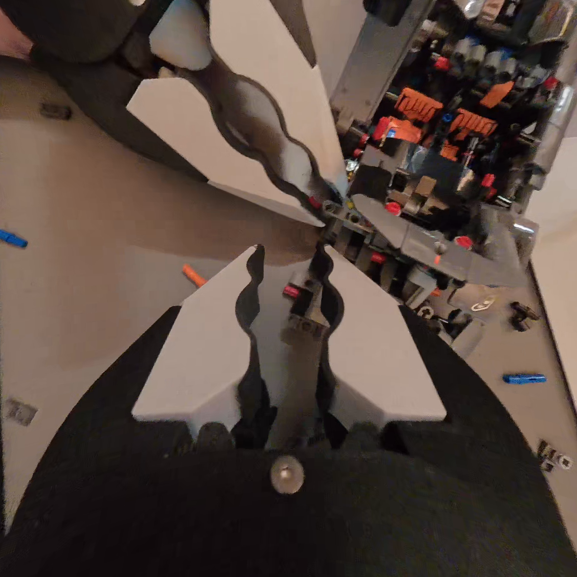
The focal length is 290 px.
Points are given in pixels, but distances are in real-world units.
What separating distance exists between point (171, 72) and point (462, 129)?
0.498 feet

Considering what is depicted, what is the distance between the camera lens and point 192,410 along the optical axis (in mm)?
64

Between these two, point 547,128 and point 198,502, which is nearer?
point 198,502

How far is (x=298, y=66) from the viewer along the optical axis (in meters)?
0.107

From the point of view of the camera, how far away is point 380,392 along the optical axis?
69mm

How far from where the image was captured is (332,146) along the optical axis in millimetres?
129

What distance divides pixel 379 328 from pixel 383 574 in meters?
0.054

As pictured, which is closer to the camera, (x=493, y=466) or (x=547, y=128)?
(x=493, y=466)

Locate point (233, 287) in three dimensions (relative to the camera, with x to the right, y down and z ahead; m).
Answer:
(-0.019, -0.001, 0.101)

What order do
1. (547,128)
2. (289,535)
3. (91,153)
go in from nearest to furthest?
1. (289,535)
2. (547,128)
3. (91,153)

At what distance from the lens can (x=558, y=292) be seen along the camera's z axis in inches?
7.29

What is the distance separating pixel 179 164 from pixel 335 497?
0.130 meters

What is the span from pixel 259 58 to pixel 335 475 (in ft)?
0.431

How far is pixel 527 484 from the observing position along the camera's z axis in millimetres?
54

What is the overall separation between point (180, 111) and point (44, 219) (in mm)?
124

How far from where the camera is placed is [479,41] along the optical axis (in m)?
0.140

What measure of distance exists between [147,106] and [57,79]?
1.24 inches

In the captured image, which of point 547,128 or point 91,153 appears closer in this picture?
point 547,128

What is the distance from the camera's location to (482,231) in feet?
0.385

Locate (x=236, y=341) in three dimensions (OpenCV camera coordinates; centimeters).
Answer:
(-1.5, 1.4, 8.1)

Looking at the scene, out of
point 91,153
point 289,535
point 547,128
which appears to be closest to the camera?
point 289,535

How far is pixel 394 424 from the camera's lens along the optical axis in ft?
0.209

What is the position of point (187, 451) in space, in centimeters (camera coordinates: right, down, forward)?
(-2.2, 3.5, 6.3)
